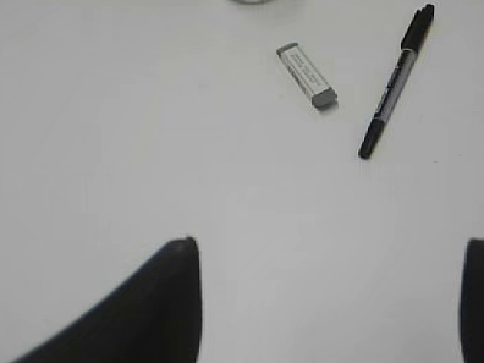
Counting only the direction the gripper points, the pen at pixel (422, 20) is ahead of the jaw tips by 0.338 m.
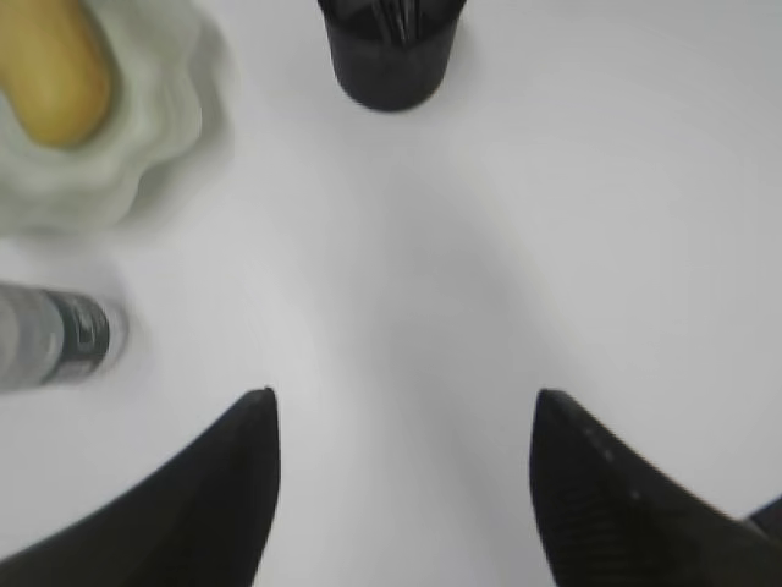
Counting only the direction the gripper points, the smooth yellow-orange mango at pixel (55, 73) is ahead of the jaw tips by 0.268 m.
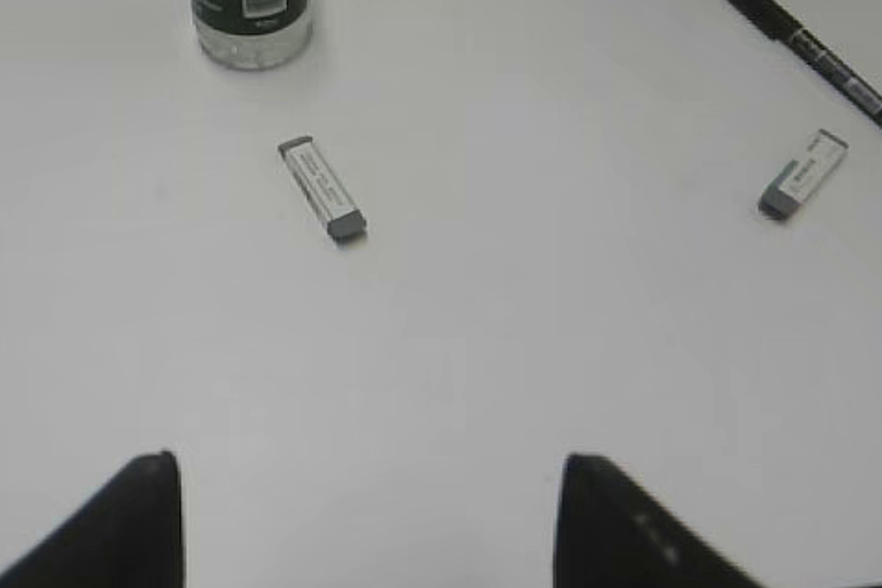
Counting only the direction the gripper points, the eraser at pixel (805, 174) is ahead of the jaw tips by 0.309 m.
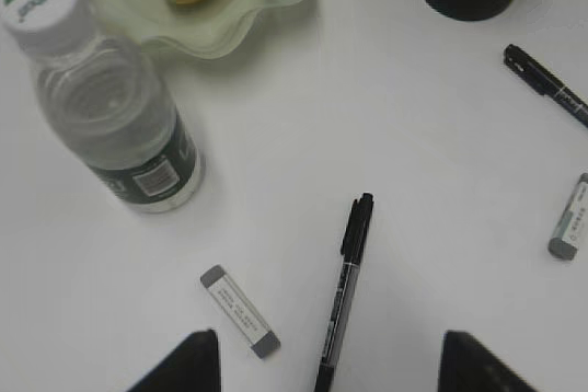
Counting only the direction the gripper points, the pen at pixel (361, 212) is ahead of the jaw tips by 0.228 m.
